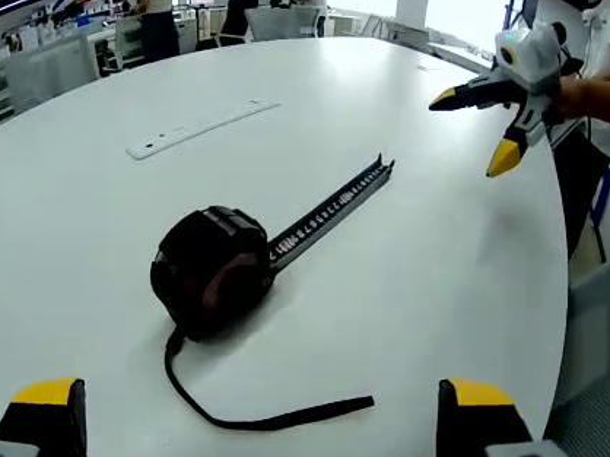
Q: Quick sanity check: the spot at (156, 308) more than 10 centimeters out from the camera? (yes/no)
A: yes
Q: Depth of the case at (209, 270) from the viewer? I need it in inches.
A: roughly 6.8 inches
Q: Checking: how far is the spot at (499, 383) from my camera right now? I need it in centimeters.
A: roughly 20.6 centimeters
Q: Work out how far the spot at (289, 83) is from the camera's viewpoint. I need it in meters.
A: roughly 0.688 meters
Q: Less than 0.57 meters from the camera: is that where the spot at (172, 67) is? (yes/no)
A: no
